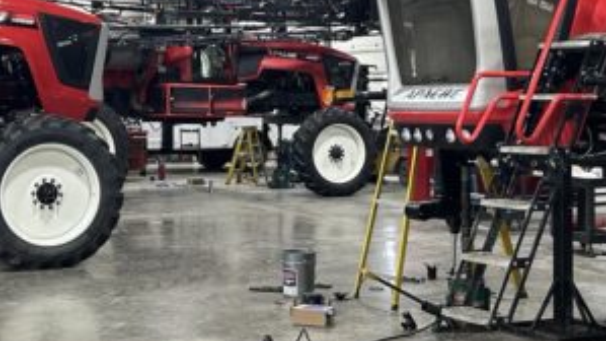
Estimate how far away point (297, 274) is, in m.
6.141
